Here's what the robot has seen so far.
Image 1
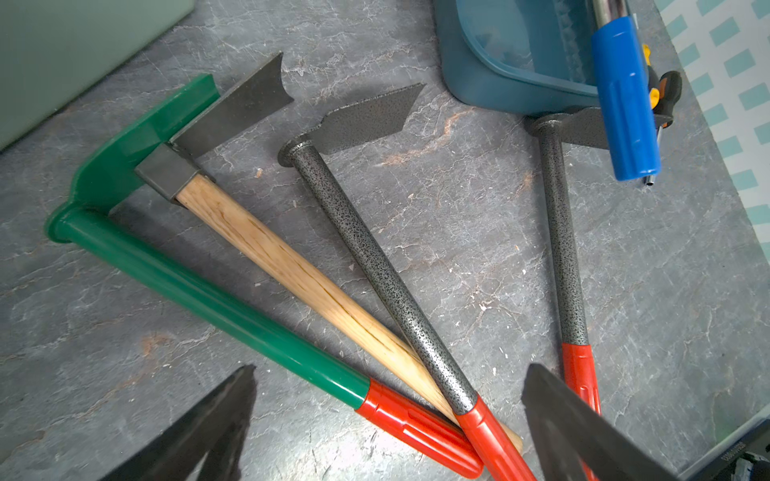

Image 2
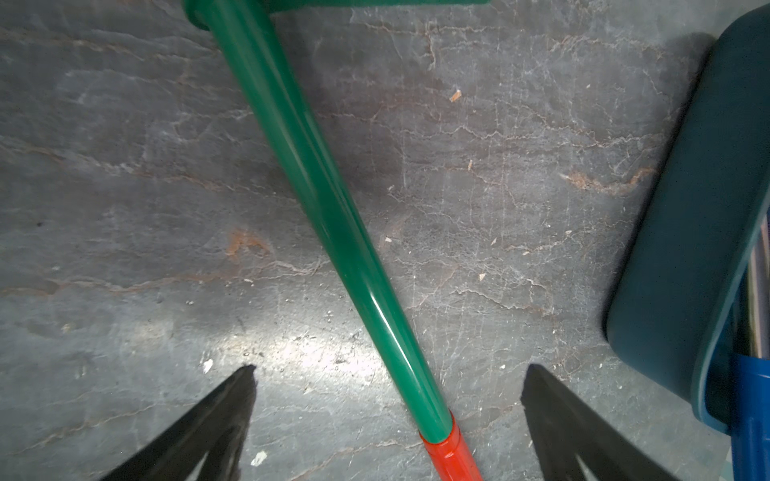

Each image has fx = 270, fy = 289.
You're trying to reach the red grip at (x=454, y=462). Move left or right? right
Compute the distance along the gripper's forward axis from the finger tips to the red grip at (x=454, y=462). roughly 2.7 cm
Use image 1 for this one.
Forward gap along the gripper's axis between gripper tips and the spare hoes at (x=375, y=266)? roughly 10.9 cm
